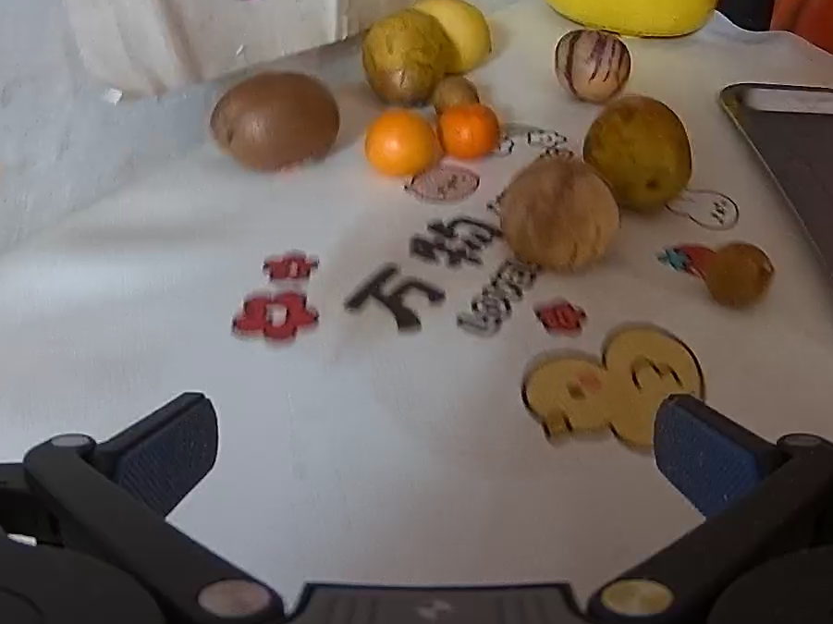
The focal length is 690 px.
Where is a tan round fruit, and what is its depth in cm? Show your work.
Location: (558, 214)
Opposite edges: (525, 166), (590, 265)
Span in pixels = √((590 − 525)² + (265 − 166)²) = 118 px
Actual span ≈ 4.7 cm
Distance from the camera = focal length × actual span ÷ span in pixels = 690 × 4.7 ÷ 118 = 27.5 cm
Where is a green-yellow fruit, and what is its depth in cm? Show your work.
Location: (636, 152)
Opposite edges: (605, 105), (677, 197)
Span in pixels = √((677 − 605)² + (197 − 105)²) = 117 px
Actual span ≈ 5.4 cm
Distance from the camera = focal length × actual span ÷ span in pixels = 690 × 5.4 ÷ 117 = 31.8 cm
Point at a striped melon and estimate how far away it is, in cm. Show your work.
Location: (591, 64)
Opposite edges: (555, 59), (629, 74)
Span in pixels = √((629 − 555)² + (74 − 59)²) = 76 px
Actual span ≈ 4.9 cm
Distance from the camera = focal length × actual span ÷ span in pixels = 690 × 4.9 ÷ 76 = 44.5 cm
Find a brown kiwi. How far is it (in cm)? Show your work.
Location: (274, 121)
Opposite edges: (215, 139), (337, 101)
Span in pixels = √((337 − 215)² + (139 − 101)²) = 128 px
Actual span ≈ 6.3 cm
Distance from the camera = focal length × actual span ÷ span in pixels = 690 × 6.3 ÷ 128 = 34.0 cm
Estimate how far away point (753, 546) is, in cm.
6.5
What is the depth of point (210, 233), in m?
0.29
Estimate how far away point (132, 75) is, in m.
0.28
